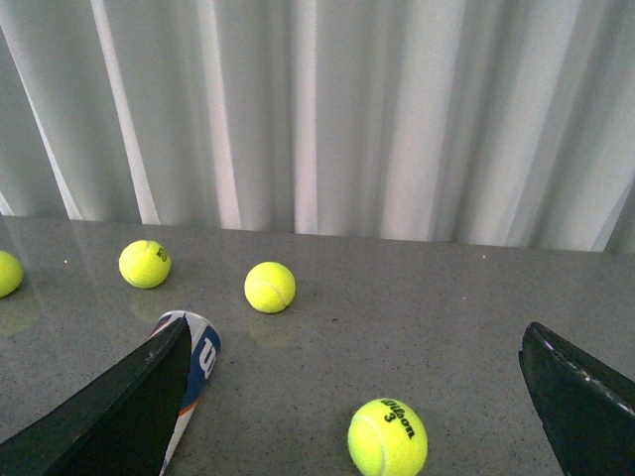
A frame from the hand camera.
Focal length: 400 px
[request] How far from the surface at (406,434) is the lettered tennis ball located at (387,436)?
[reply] 1.6 cm
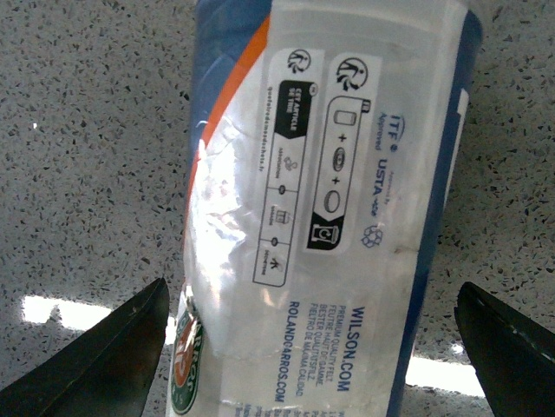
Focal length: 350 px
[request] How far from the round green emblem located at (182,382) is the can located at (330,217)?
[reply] 5.6 cm
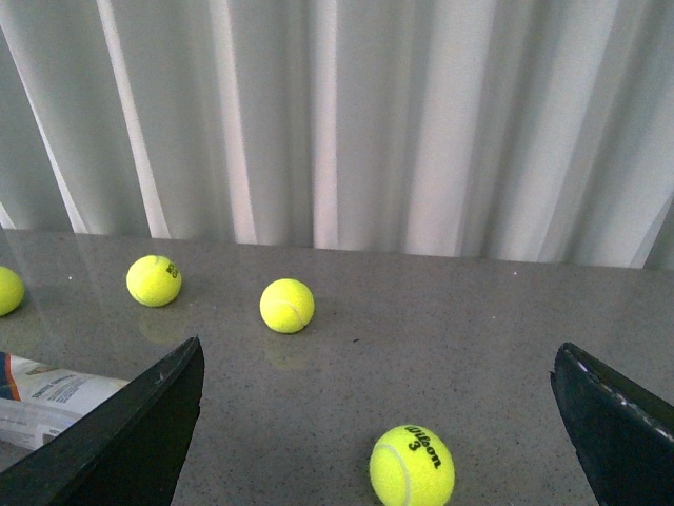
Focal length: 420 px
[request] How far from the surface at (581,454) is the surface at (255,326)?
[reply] 48.2 cm
